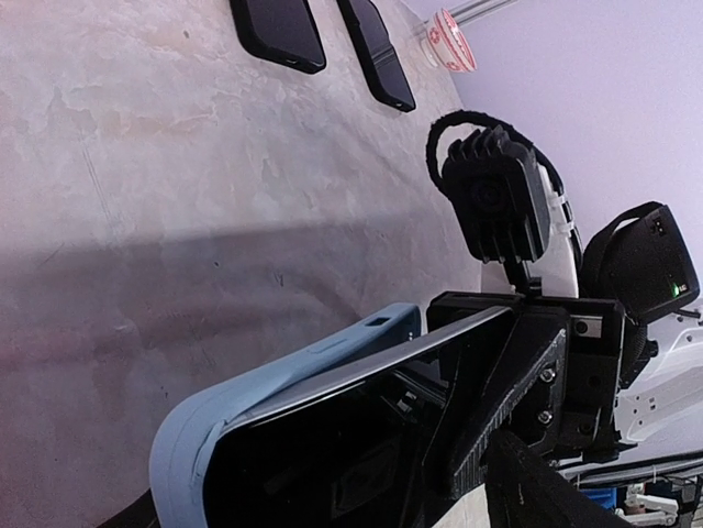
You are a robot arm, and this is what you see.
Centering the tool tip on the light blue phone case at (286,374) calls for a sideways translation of 1.5 centimetres to the left.
